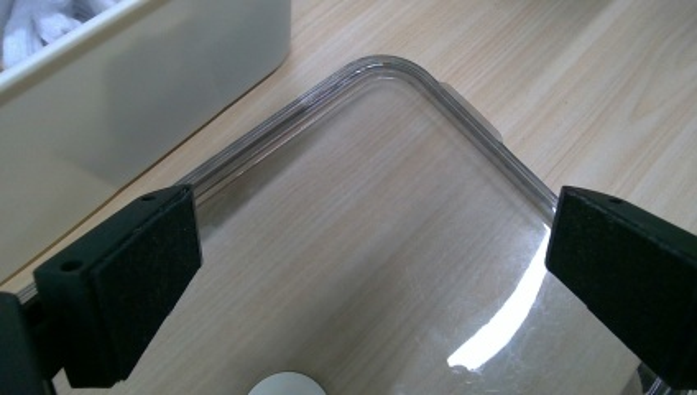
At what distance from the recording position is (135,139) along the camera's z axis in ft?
0.440

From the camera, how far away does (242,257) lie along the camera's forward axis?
152 millimetres

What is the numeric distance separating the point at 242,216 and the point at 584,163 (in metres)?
0.168

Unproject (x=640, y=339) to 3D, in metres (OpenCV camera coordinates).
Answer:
(0.057, 0.028, 0.069)

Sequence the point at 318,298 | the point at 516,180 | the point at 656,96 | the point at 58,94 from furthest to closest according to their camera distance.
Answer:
1. the point at 656,96
2. the point at 516,180
3. the point at 318,298
4. the point at 58,94

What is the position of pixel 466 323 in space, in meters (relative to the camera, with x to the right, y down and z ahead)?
(0.050, 0.053, 0.150)

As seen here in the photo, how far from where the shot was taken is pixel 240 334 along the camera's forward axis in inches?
5.60

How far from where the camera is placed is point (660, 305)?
2.54 inches

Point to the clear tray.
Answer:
[484, 135]

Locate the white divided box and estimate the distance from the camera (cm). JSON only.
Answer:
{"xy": [124, 91], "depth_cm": 11.3}

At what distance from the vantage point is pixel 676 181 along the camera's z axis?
0.179m

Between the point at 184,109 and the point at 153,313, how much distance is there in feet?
0.324

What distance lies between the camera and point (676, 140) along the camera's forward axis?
7.35 inches

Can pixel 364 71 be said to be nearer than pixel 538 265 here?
No

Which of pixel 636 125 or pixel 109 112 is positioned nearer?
pixel 109 112

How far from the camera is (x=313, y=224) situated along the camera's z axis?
15.8cm

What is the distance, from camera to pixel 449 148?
17.5cm

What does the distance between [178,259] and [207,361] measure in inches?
3.15

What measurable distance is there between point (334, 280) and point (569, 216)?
0.310 feet
